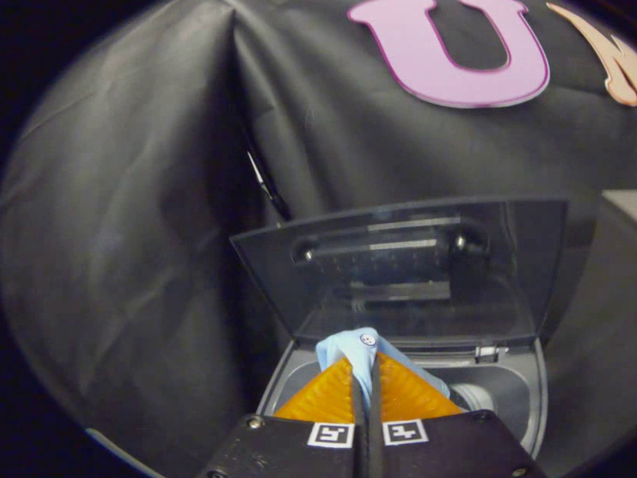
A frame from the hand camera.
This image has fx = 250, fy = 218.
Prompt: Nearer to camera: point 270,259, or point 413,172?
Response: point 270,259

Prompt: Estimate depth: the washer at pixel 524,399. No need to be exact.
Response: approximately 5 inches

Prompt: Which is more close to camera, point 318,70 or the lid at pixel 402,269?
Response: the lid at pixel 402,269

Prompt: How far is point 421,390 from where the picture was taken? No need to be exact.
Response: approximately 3 inches

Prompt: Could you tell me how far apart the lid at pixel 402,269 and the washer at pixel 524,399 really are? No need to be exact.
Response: approximately 8 inches

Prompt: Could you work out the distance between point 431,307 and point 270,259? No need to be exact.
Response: approximately 7 inches

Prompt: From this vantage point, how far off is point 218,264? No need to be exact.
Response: approximately 14 inches

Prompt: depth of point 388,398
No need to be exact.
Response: approximately 3 inches

